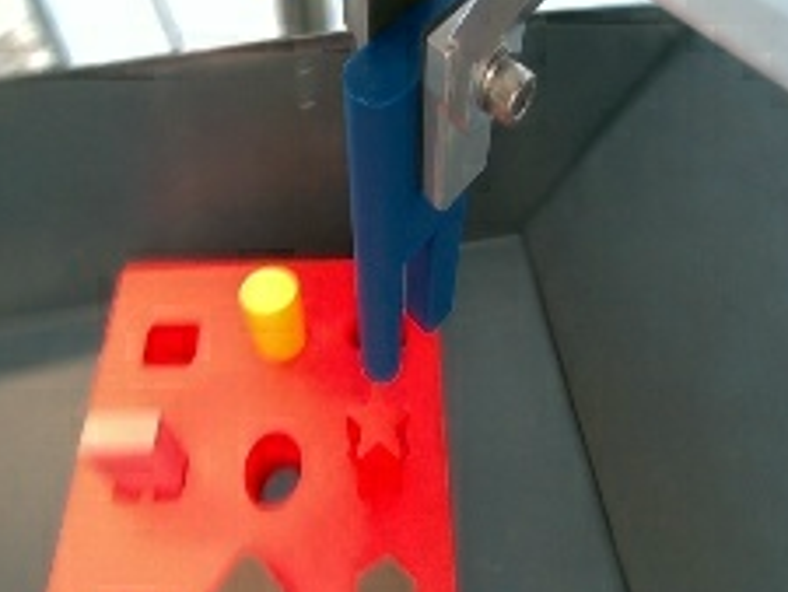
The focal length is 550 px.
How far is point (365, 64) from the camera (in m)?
0.127
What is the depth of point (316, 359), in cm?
37.3
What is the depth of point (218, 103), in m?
0.380
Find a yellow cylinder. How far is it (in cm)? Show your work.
Pixel: (271, 299)
Opposite edges: (243, 313), (302, 313)
Apparent size = 302 − 243 = 59 px
True size ≈ 3.7 cm
Depth = focal length × true size ÷ apparent size = 550 × 3.7 ÷ 59 = 34.5 cm
